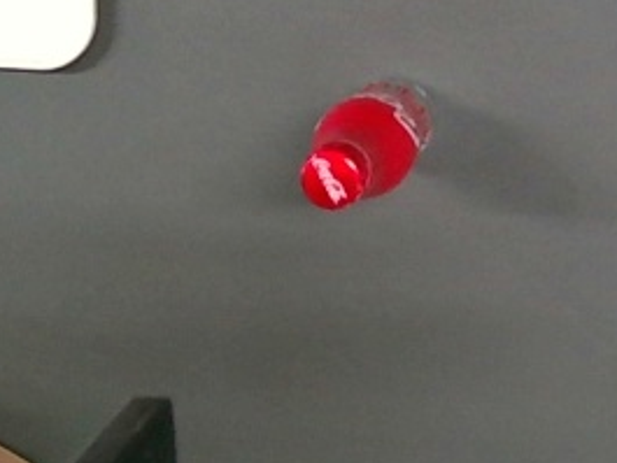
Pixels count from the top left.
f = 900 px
Find the distance between pixel (615, 159) and the camera. In cm, please. Leave out the unit. 54.2
How much distance separates the camera from pixel (322, 40)? In cm, please. Leave out the unit. 56.5
Could you tell me how far apart pixel (12, 238) and pixel (445, 459) really are? In cm, please. Leave out the unit. 32.3
How far does the camera sit from pixel (445, 217)? In cm, please. Leave out the unit. 57.7
Are the camera and pixel (222, 240) separated by more than 25 cm? True or false? true
Please report the distance between the lens and pixel (445, 459). In cm, please. Leave out the unit. 62.0
What's the distance to pixel (206, 452) from the camera position? In cm, please. Leave out the unit. 65.7
I'd like the distance from the camera to pixel (12, 238). In cm, please. Leave out the unit. 64.6
